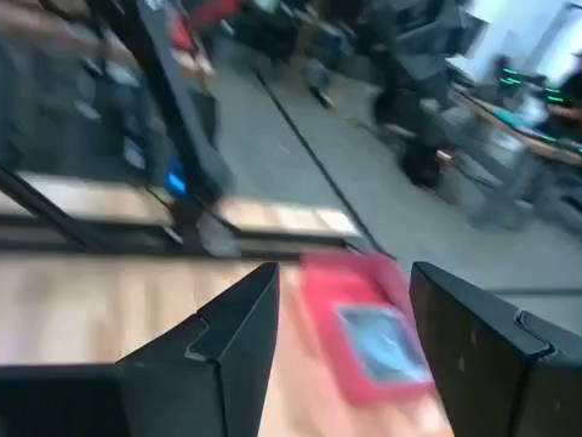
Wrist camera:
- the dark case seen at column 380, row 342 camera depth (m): 0.6
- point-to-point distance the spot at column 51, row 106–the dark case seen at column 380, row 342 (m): 2.2
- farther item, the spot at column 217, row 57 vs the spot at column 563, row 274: spot at column 217, row 57
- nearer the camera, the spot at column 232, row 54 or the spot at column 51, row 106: spot at column 51, row 106
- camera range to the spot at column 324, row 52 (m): 4.7
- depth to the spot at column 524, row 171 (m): 3.2
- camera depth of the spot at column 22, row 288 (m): 0.5
